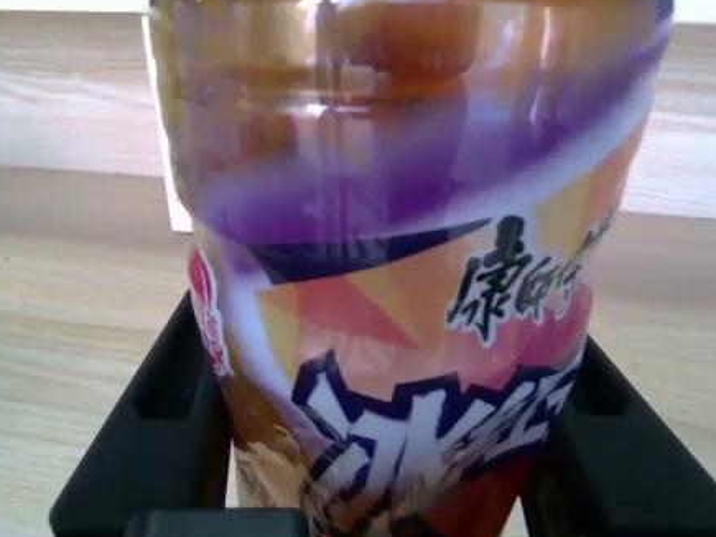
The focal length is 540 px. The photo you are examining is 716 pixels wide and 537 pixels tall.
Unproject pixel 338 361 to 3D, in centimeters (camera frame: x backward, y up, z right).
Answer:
(-6.7, -1.2, -0.3)

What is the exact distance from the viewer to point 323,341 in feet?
0.220

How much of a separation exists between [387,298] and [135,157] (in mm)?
505

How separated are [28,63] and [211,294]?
51.9 cm

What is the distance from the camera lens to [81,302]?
33.6 cm

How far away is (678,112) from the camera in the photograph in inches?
16.06

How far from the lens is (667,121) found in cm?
41.2

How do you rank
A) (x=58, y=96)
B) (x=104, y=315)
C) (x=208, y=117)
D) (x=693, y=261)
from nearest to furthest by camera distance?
(x=208, y=117), (x=104, y=315), (x=693, y=261), (x=58, y=96)

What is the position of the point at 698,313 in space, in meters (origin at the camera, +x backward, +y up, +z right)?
(-0.351, -0.028, 0.211)

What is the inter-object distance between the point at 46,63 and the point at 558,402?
53.3cm

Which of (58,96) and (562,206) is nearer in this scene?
(562,206)

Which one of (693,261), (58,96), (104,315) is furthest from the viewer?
(58,96)

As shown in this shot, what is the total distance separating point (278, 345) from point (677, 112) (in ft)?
1.419

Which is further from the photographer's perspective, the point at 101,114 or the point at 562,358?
the point at 101,114

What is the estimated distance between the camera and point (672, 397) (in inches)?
11.37

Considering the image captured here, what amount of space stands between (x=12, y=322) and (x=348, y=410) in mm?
324

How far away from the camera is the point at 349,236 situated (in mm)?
61

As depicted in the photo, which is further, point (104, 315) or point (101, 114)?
point (101, 114)

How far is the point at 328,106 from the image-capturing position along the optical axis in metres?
0.055

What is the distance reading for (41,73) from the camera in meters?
0.474

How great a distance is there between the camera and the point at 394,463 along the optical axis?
0.074 metres

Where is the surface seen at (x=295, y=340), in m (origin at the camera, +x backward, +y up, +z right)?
(-0.068, -0.009, -0.008)

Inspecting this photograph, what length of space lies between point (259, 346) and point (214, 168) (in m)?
0.024
